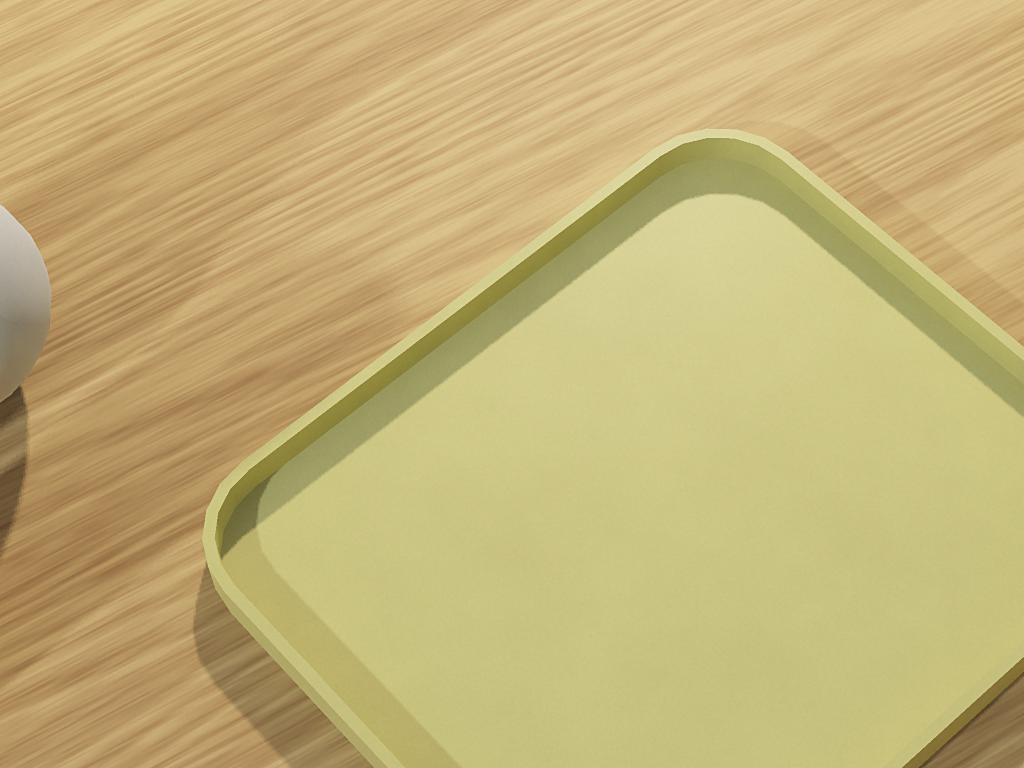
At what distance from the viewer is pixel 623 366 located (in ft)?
2.35

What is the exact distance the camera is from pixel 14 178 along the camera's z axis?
30.08 inches

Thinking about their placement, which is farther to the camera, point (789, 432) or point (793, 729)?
point (789, 432)

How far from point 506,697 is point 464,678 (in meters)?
0.01

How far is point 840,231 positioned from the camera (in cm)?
73.6

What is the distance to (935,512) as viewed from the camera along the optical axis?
0.69m

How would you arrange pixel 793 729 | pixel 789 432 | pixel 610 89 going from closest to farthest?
1. pixel 793 729
2. pixel 789 432
3. pixel 610 89

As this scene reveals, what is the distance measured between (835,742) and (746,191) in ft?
0.60

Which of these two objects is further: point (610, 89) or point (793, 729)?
point (610, 89)

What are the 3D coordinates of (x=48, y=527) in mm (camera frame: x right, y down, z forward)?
(-133, 41, 699)

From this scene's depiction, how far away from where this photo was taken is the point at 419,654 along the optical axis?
67.0cm

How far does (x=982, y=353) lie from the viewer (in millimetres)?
712

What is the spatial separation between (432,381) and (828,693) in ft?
0.49

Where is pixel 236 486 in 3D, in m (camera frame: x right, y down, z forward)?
(-0.078, 0.029, 0.690)

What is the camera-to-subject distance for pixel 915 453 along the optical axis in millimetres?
696

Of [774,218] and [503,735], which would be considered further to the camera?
[774,218]

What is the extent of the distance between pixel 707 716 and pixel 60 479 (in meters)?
0.20

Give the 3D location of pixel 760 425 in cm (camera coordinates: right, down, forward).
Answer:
(7.2, 1.2, 70.3)

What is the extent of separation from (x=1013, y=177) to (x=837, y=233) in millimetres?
59

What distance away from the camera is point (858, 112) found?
0.76 metres

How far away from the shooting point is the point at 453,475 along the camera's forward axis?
0.70 m

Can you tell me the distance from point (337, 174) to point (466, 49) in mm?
62

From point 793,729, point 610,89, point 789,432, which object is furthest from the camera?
point 610,89
